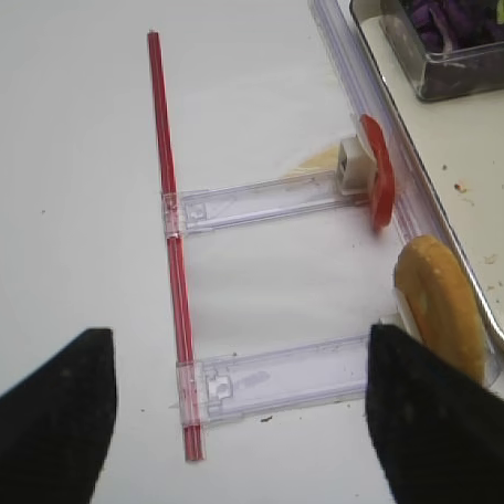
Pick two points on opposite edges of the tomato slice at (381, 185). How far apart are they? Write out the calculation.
Real size: about 7.2 cm
Edges: (374, 118), (386, 226)
Apparent size = sqrt((386 - 374)^2 + (226 - 118)^2) = 109 px
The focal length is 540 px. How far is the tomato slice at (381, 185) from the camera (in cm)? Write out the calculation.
Depth = focal length * real size / apparent size = 540 * 7.2 / 109 = 35.7 cm
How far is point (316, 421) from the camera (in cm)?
30.8
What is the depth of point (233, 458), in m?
0.302
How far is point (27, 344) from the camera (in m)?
0.347
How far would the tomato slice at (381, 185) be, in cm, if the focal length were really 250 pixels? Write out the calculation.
Depth = focal length * real size / apparent size = 250 * 7.2 / 109 = 16.5 cm
